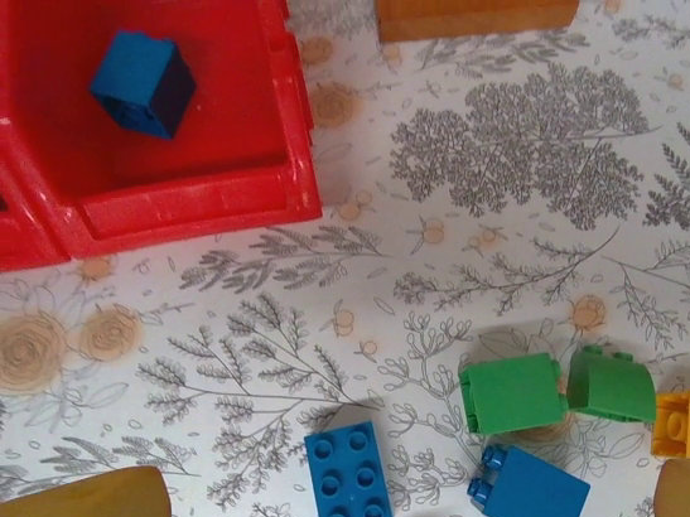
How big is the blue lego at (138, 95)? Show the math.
Actual size ≈ 5.1 cm
Endpoints: (125, 127), (163, 39)
Size in the image = √((163 - 125)² + (127 - 39)²) = 96 px
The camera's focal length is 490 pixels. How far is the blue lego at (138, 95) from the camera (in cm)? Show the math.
Distance = focal length × actual size / size in the image = 490 × 5.1 / 96 = 26.0 cm
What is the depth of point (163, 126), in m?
0.26
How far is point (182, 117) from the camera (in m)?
0.28
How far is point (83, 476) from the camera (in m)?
0.23
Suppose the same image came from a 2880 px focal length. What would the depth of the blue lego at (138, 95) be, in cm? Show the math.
Distance = focal length × actual size / size in the image = 2880 × 5.1 / 96 = 153.0 cm
